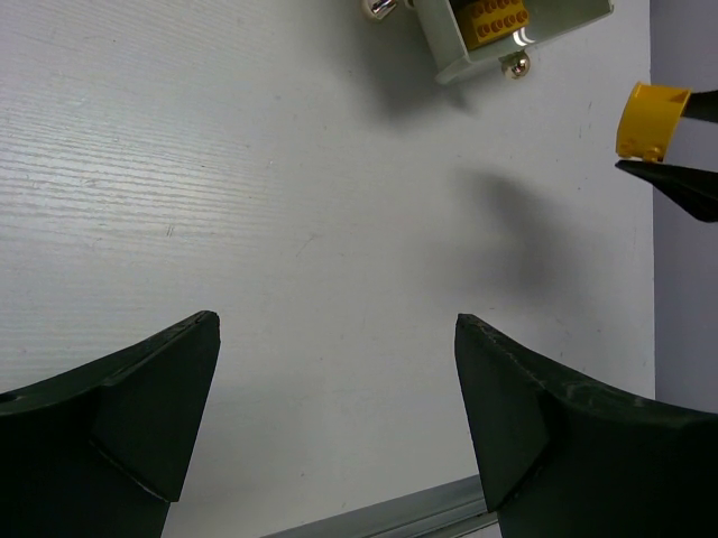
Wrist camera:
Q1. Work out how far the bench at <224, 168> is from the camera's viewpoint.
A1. 29.0 cm

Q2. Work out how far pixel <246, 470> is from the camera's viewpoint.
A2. 29.1 cm

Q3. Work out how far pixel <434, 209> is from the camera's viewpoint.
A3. 39.1 cm

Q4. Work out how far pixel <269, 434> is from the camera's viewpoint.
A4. 30.1 cm

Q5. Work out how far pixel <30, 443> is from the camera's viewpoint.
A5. 6.4 cm

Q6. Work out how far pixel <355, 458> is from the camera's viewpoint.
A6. 33.8 cm

